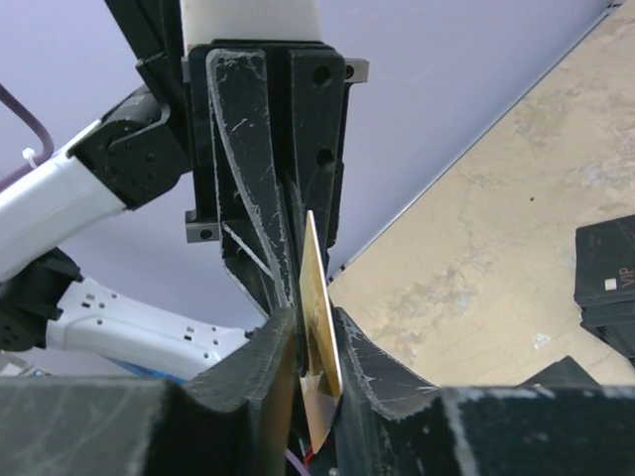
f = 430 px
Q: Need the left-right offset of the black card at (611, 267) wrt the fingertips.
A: right by 0.271 m
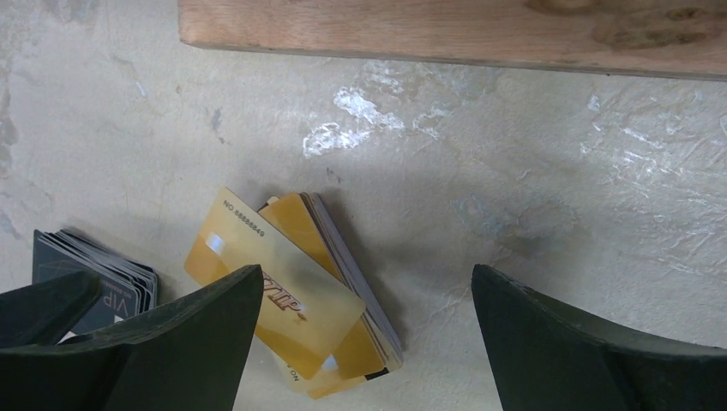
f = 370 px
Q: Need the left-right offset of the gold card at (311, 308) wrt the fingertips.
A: left by 0.024 m
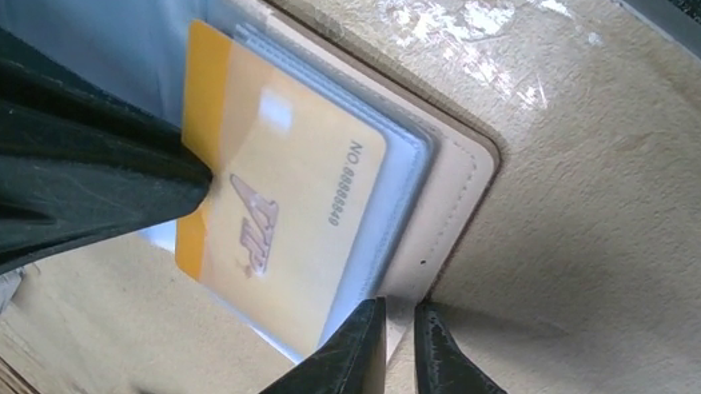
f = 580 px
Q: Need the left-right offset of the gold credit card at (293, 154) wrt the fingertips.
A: left by 0.025 m
